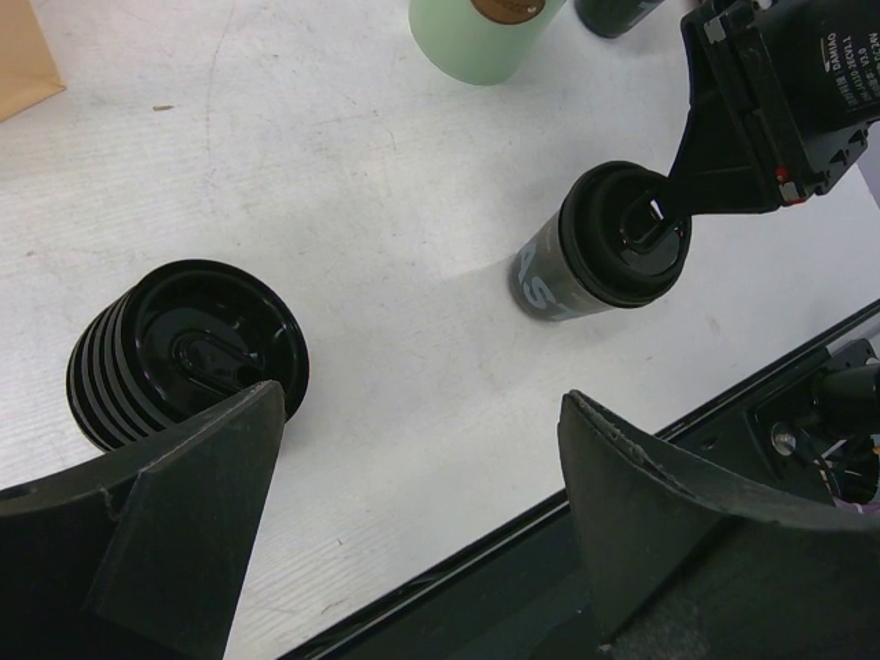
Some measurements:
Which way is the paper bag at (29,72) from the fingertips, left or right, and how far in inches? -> Left: 9.1in
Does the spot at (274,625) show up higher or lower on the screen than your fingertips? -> Lower
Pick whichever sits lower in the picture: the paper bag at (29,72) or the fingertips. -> The fingertips
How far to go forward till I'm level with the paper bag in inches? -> 8.8in
